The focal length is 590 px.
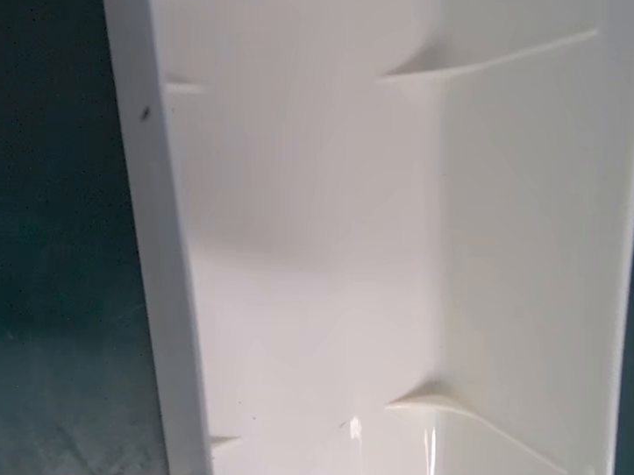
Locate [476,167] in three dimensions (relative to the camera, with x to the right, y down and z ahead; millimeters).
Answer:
(41, -15, 162)

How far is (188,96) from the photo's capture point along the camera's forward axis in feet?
0.462

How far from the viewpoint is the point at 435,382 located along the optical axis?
0.573ft

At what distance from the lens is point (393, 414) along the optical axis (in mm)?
171

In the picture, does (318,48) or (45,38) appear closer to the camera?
(45,38)

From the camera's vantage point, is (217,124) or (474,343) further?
(474,343)

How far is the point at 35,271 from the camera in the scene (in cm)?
13.2

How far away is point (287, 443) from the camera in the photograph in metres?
0.160

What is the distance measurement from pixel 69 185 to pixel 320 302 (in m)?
0.068

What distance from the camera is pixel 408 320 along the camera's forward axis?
16.9 cm

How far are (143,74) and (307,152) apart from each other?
4.2 cm

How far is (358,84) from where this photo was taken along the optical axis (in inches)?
6.12

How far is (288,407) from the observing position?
159mm

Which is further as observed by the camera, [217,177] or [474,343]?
[474,343]

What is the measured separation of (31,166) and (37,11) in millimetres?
30

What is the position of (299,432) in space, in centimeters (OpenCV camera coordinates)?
(-0.5, 5.2, 16.1)

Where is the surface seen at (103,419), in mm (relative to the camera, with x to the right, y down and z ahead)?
(-54, 43, 141)

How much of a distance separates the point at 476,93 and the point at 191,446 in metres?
0.113

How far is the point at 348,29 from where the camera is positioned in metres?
0.153

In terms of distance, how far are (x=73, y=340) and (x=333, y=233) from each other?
2.76 inches

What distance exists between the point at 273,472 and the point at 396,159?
8.7 centimetres
